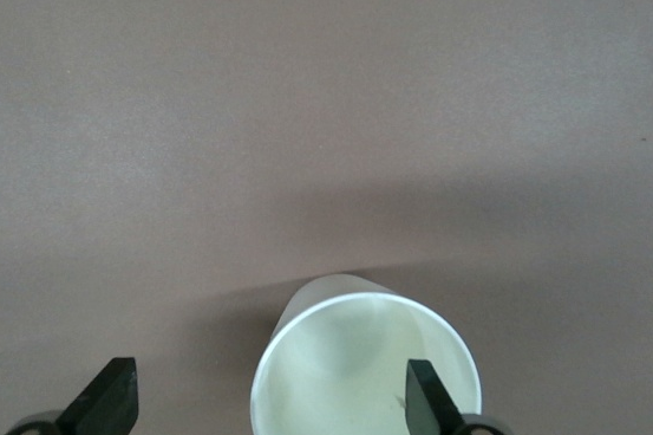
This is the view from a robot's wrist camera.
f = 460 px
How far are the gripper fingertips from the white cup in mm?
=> 54 millimetres.
